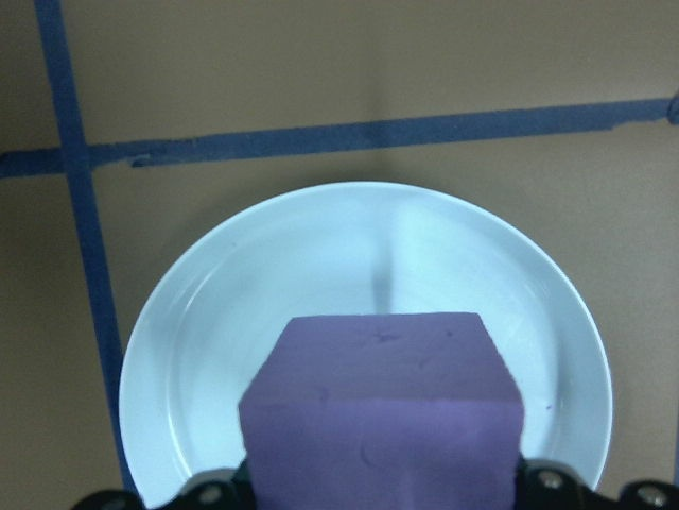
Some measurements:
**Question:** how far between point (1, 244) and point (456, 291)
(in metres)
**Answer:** Best guess: 0.185 m.

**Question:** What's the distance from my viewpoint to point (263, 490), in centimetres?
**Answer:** It's roughly 10.8 cm from the lens.

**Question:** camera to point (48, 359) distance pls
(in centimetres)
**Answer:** It's roughly 20.9 cm from the lens.

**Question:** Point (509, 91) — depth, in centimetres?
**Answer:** 18.1 cm.

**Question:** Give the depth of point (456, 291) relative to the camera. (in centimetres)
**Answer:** The depth is 19.4 cm.

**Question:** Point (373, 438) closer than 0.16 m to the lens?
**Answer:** yes

